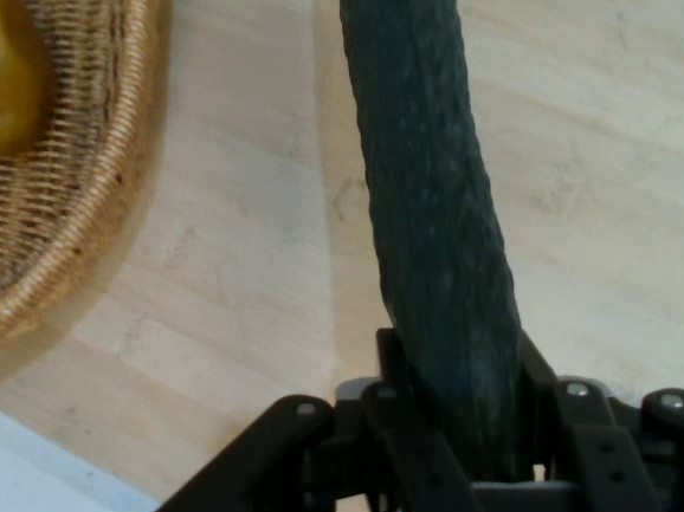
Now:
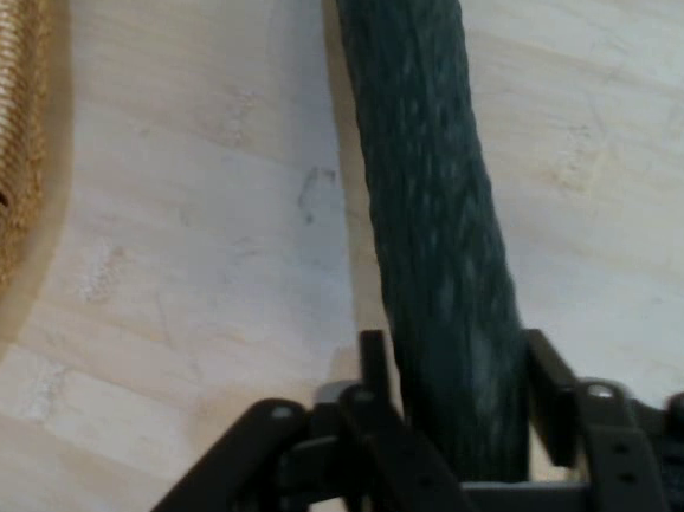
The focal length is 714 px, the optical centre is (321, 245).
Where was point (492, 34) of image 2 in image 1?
[500, 86]
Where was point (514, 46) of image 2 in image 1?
[516, 96]
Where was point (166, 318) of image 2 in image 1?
[222, 285]
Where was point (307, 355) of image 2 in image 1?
[329, 323]
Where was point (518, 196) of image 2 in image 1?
[508, 214]
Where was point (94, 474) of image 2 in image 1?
[156, 399]
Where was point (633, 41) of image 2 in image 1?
[612, 100]
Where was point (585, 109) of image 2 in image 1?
[568, 150]
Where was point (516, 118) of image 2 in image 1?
[512, 153]
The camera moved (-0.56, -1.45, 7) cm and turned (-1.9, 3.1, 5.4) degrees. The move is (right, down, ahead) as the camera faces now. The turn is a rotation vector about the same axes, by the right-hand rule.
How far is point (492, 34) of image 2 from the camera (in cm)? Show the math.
In image 1: (500, 86)
Lens distortion: small
With the camera's turn undone = (500, 86) rotated by (1.9, -3.1, -5.4) degrees = (444, 49)
Shift in x = 444 - 492 = -48 px
Pixels from centre = 444 - 321 = 123 px
Depth = (focal length * move right - pixels from centre * move ahead) / shift = (714 * (-0.56) - 123 * 7) / (-48) = (-399.84 - 861) / (-48) = -1260.84 / (-48) = 26.3 cm
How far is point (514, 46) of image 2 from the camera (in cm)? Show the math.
In image 1: (516, 96)
Lens distortion: small
With the camera's turn undone = (516, 96) rotated by (1.9, -3.1, -5.4) degrees = (461, 57)
Shift in x = 461 - 514 = -53 px
Pixels from centre = 461 - 321 = 140 px
Depth = (focal length * move right - pixels from centre * move ahead) / shift = (714 * (-0.56) - 140 * 7) / (-53) = (-399.84 - 980) / (-53) = -1379.84 / (-53) = 26.0 cm
